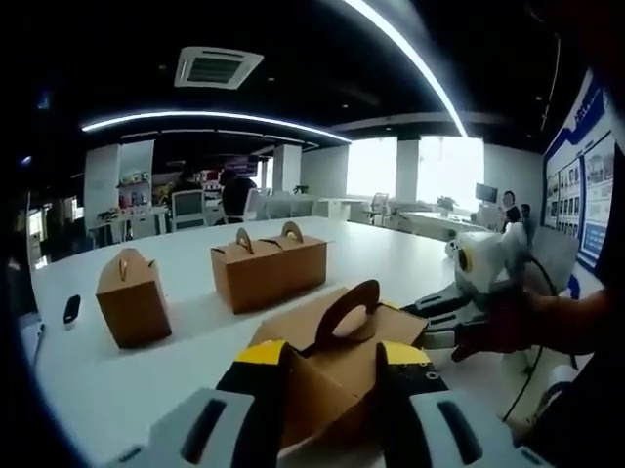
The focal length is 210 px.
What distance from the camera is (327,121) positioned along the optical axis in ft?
13.604

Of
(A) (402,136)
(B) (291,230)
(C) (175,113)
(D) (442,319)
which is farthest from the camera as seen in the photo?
(A) (402,136)

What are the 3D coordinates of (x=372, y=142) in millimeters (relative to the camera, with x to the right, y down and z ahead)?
(1198, -2848, 4798)

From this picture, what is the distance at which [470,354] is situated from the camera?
0.480 feet

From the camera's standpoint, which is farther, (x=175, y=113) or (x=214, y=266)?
(x=175, y=113)

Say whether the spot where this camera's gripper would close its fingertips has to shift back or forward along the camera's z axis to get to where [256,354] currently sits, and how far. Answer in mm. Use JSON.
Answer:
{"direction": "back", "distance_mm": 30}

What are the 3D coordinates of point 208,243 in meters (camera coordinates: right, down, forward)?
(-0.418, -0.027, 0.641)

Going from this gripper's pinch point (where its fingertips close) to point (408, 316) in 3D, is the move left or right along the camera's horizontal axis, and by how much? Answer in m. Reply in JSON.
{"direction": "right", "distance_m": 0.071}

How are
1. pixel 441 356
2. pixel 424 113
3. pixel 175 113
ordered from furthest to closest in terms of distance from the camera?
1. pixel 424 113
2. pixel 175 113
3. pixel 441 356

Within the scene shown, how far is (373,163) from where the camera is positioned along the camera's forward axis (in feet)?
16.145

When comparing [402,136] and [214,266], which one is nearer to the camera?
[214,266]

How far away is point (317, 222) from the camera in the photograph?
3.730 feet

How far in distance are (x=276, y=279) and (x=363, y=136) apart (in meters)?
5.581

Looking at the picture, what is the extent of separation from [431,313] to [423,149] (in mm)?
4985

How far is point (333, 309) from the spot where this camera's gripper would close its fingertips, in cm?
1.6

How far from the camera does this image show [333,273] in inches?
18.00

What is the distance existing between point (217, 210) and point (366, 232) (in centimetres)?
258.9

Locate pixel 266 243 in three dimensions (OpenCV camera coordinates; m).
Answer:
(-0.104, -0.013, 0.342)

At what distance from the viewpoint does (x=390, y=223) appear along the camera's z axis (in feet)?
15.456

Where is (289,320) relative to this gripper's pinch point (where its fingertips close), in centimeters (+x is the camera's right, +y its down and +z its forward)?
(-2.4, 0.0, 1.7)

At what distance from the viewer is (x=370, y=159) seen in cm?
494.0

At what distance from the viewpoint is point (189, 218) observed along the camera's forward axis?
213.5 centimetres

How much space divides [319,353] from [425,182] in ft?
16.146

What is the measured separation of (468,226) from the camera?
1874 mm

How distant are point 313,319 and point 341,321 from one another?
20 mm

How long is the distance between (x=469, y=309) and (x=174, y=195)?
2732 millimetres

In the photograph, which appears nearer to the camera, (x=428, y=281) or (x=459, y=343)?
(x=459, y=343)
